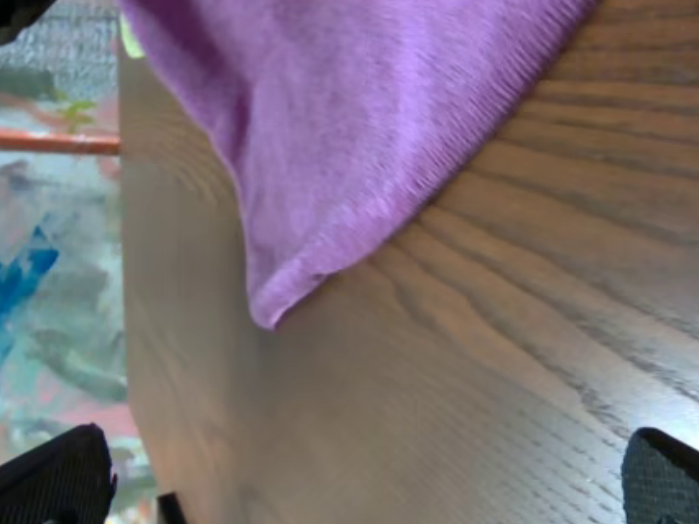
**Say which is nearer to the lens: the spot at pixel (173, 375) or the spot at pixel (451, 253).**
the spot at pixel (451, 253)

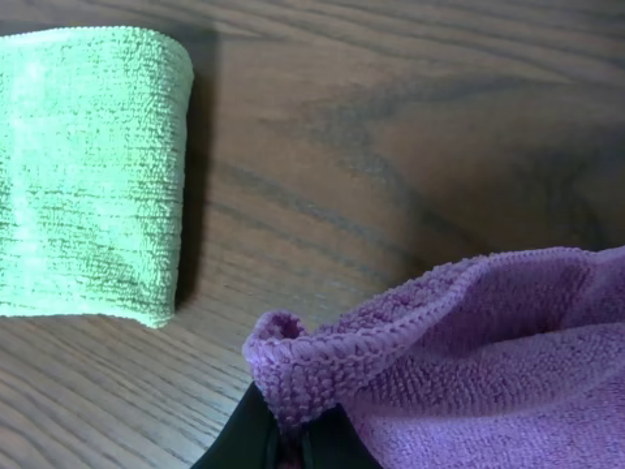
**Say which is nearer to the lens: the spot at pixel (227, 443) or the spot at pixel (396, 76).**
the spot at pixel (227, 443)

